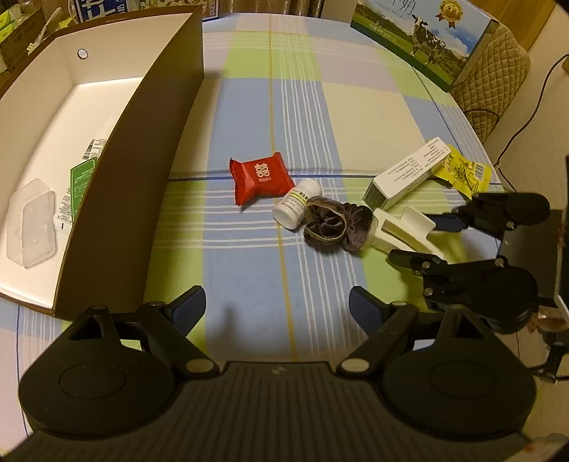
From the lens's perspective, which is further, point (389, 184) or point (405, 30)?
point (405, 30)

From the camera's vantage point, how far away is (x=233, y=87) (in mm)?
323

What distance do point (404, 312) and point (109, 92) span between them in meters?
0.431

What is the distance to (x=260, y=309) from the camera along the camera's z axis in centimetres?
21.2

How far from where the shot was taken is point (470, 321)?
69mm

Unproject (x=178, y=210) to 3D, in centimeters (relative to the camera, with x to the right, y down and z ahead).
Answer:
(-9.6, -1.5, 24.2)

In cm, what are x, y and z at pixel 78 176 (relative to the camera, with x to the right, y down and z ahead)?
(-17.3, -4.3, 17.9)

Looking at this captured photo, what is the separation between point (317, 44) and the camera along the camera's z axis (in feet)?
1.338

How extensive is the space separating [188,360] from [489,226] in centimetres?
24.5

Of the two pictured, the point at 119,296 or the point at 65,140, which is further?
the point at 65,140

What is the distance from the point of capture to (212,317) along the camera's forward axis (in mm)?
204

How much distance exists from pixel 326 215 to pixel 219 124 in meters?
0.171

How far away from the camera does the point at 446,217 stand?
22.4 cm

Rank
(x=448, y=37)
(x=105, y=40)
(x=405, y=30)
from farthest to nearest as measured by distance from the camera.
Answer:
1. (x=405, y=30)
2. (x=448, y=37)
3. (x=105, y=40)

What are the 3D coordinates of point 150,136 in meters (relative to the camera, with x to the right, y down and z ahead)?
(-0.103, -0.072, 0.187)

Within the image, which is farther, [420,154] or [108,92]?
[108,92]

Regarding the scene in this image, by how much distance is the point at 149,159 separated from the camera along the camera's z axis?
19.5 cm

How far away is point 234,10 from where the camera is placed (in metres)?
1.053

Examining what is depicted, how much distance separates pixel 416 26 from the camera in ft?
1.174

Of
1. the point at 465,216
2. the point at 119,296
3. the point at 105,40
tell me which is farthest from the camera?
the point at 105,40

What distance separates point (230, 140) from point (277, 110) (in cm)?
7.8

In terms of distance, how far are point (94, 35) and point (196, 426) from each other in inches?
16.98

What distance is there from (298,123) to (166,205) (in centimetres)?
18.2
